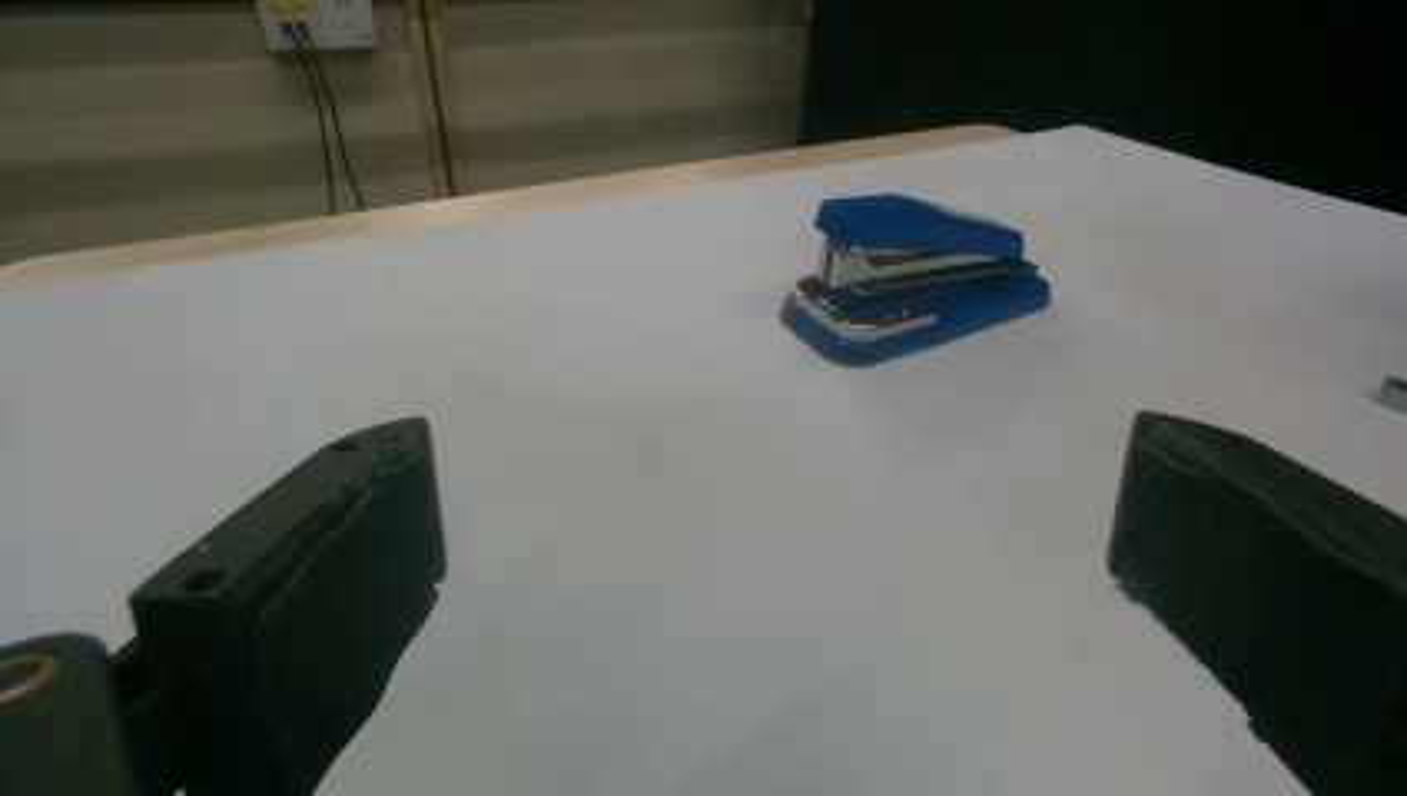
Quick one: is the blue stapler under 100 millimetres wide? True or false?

True

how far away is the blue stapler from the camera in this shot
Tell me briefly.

Somewhere near 322 millimetres.

